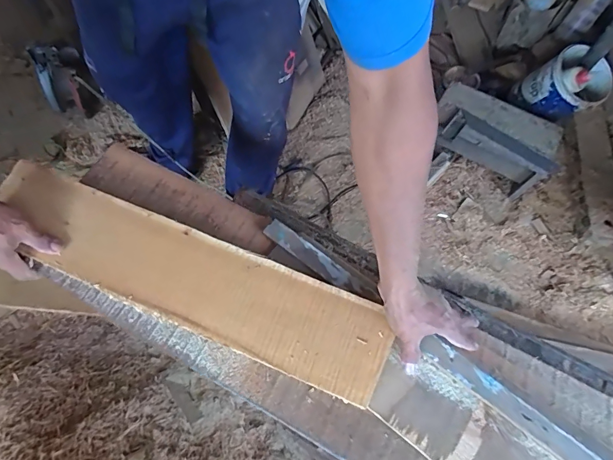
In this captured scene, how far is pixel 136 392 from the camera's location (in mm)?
845

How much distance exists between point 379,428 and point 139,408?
585 millimetres

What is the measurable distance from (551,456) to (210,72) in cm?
108.5

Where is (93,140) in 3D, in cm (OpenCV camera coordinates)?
(-68.9, -28.7, 117.4)

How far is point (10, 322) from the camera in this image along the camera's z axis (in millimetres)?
908

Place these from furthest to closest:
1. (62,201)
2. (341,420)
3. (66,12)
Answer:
1. (66,12)
2. (62,201)
3. (341,420)

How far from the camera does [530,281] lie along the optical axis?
45.57 inches

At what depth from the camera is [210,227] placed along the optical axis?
22.94 inches

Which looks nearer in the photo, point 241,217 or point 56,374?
point 241,217

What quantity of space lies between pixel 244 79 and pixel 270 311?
0.396m

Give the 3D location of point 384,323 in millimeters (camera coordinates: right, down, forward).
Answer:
(100, 122, 498)

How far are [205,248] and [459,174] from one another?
101.1 centimetres

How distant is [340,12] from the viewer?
29.4 cm

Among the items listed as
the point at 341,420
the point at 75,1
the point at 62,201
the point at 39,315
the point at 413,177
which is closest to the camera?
the point at 413,177

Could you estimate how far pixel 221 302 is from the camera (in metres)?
0.508

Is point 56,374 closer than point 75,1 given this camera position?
No

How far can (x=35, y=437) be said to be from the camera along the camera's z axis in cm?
71.5

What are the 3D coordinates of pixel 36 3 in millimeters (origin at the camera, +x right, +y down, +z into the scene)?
(-1033, -864, 1375)

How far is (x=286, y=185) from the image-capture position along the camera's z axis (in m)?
1.213

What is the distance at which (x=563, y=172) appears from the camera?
1.283 metres

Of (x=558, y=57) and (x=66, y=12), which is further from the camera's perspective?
(x=66, y=12)

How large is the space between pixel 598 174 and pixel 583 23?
607 mm

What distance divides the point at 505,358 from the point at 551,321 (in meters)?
0.693
